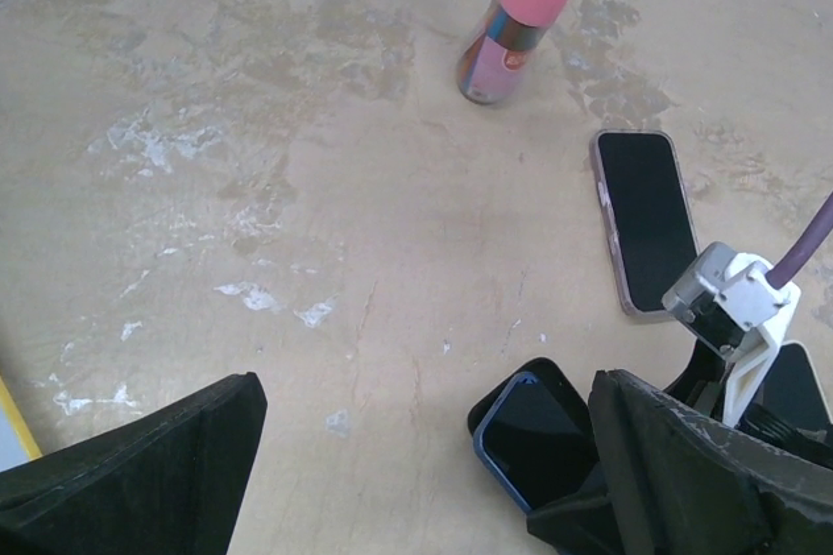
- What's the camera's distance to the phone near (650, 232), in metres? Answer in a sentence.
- The z-distance from the camera to the phone near (650, 232) is 0.436 m.
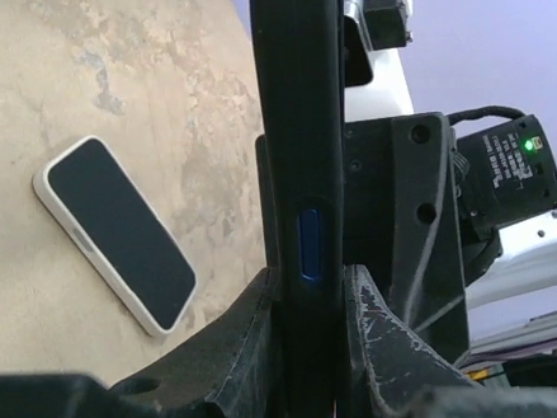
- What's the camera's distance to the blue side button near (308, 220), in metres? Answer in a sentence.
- The z-distance from the camera to the blue side button near (308, 220) is 0.095 m.
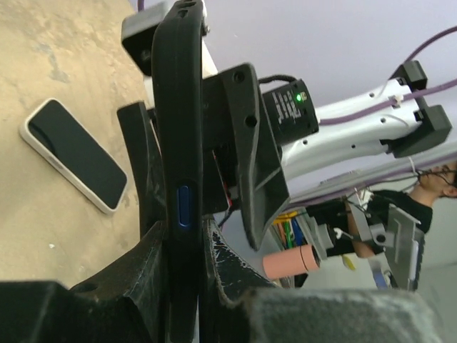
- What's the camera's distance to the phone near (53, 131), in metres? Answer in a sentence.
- The z-distance from the camera to the phone near (53, 131) is 0.350 m.
